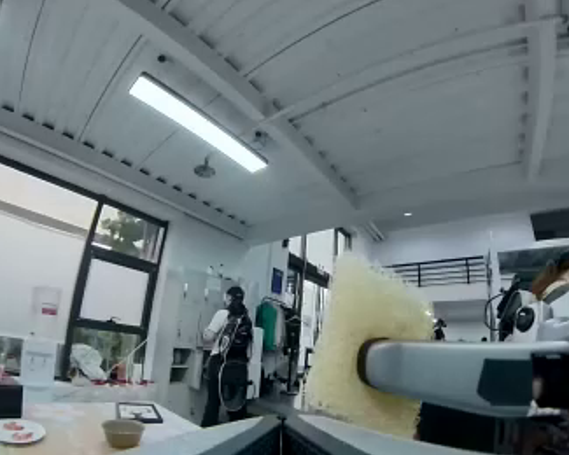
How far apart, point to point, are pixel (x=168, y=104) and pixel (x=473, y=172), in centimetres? around 296.9 centimetres
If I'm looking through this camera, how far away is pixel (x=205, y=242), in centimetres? around 385.2 centimetres
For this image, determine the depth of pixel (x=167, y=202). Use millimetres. around 3376 millimetres
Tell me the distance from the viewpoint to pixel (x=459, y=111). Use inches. around 78.5 inches
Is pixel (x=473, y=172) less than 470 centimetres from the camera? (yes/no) yes
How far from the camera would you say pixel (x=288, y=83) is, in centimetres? around 203.0 centimetres
